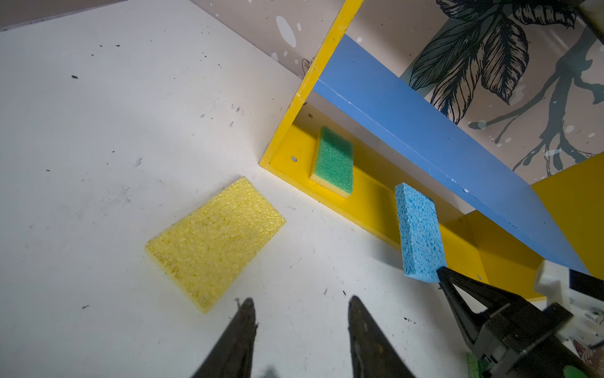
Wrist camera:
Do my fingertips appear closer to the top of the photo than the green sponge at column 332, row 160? No.
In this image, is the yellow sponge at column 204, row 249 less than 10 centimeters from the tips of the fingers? no
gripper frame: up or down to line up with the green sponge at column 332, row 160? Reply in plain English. Move the gripper down.
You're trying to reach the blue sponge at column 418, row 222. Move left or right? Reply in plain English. Pretty sure it's right.
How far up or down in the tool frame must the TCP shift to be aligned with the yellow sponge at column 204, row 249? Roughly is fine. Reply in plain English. Move 5 centimeters down.
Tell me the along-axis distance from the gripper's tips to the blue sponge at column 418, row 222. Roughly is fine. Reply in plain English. Roughly 18 centimeters ahead of the tips.
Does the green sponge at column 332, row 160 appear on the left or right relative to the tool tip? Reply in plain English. Right, I think.
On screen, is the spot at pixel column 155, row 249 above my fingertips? Yes.
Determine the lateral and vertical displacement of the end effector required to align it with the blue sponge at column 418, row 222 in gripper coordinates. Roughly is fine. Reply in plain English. It's 17 centimeters right and 9 centimeters down in the gripper's frame.
